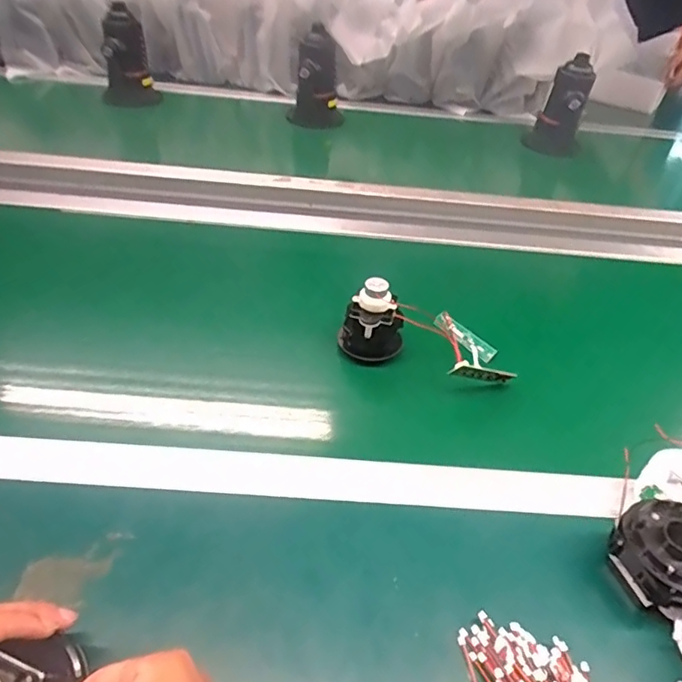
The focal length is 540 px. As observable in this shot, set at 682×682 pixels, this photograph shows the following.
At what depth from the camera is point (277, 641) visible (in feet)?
1.139

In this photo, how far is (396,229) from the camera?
0.800 metres

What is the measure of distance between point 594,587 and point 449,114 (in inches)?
40.42

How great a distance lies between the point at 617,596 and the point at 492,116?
42.10 inches

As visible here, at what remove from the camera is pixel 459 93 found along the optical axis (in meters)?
1.158

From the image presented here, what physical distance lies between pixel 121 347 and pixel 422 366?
924 mm

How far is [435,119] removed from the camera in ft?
3.929

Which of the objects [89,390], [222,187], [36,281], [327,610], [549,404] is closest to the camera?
[327,610]

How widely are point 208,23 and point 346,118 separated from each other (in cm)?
30.6

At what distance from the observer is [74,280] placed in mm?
999

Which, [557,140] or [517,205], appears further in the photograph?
[557,140]

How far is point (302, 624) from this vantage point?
35.4 cm

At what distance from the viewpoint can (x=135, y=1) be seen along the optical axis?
0.970 meters

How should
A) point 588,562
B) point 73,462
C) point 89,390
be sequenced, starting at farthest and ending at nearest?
point 89,390, point 73,462, point 588,562

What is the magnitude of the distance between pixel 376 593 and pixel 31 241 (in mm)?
783

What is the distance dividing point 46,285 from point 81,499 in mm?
734

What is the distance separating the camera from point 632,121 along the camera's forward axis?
1.306 metres

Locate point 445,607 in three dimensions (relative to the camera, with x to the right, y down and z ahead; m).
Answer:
(0.075, 0.191, 0.384)

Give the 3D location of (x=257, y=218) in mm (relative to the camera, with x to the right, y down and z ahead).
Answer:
(-122, -179, 784)

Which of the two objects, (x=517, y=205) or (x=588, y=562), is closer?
(x=588, y=562)

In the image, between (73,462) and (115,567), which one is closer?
(115,567)

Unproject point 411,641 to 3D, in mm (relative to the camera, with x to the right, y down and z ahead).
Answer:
(48, 204, 364)

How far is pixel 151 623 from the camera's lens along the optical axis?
1.151ft
